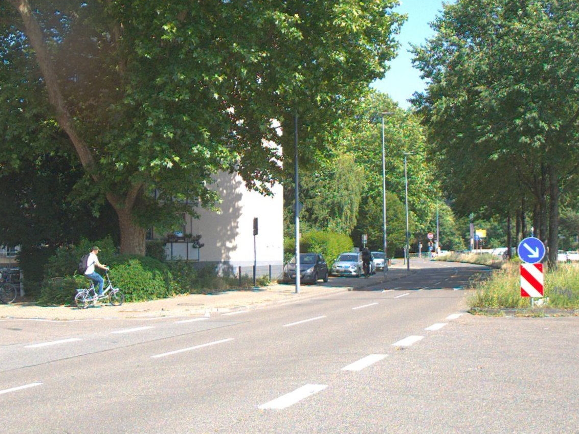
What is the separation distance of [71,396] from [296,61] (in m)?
19.2

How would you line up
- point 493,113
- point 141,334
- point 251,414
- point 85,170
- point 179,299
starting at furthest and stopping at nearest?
point 85,170, point 493,113, point 179,299, point 141,334, point 251,414

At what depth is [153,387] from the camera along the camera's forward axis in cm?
937

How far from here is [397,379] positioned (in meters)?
9.78

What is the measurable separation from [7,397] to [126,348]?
16.9 feet

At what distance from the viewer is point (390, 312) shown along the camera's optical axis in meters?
21.3

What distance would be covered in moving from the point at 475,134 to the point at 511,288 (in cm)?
1290

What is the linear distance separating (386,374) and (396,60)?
68.0ft

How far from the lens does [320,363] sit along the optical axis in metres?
11.3

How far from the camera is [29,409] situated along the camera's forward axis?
8143mm

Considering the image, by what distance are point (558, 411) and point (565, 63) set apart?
24641mm

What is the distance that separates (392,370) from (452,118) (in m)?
24.9

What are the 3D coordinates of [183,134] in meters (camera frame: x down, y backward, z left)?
(-2.52, -26.14, 3.38)

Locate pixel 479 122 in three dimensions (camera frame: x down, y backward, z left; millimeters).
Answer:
(-3562, -33783, -7527)

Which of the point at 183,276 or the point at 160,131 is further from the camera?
the point at 183,276

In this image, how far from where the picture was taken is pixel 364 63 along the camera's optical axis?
28.4 metres

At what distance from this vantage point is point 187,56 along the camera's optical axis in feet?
79.3

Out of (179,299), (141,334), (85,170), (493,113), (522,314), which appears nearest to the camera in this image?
(141,334)

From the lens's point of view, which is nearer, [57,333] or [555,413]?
[555,413]

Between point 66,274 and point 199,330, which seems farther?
point 66,274

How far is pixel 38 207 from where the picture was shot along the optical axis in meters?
31.6

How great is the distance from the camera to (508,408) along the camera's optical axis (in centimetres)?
798

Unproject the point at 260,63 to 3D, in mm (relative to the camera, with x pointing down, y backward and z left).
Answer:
(-4617, -26192, 941)
